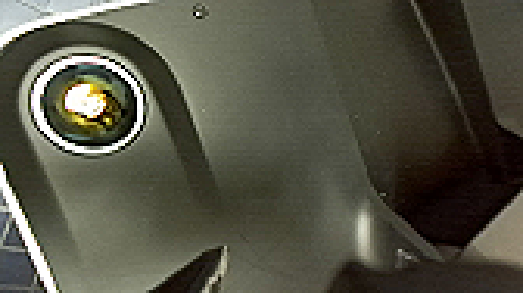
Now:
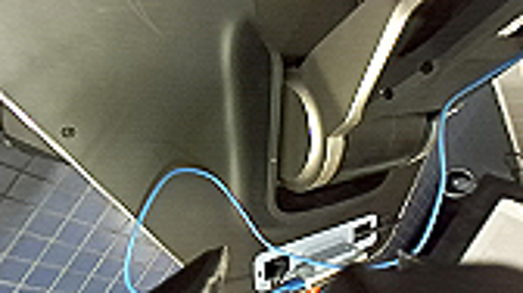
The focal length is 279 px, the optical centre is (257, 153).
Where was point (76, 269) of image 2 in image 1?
out of view
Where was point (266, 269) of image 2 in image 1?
out of view
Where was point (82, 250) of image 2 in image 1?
out of view
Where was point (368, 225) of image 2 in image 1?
out of view
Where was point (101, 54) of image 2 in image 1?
out of view
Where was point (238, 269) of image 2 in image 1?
out of view
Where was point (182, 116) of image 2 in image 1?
out of view
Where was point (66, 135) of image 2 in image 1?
out of view
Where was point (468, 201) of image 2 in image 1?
out of view
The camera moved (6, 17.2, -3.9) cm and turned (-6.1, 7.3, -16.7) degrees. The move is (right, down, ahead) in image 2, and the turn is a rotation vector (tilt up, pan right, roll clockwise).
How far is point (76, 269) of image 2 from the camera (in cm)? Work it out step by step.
Match in image 1: out of view, so can't triangulate
Depth ≈ 56.3 cm
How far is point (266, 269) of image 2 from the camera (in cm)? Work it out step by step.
Match in image 1: out of view, so can't triangulate
Depth ≈ 34.8 cm
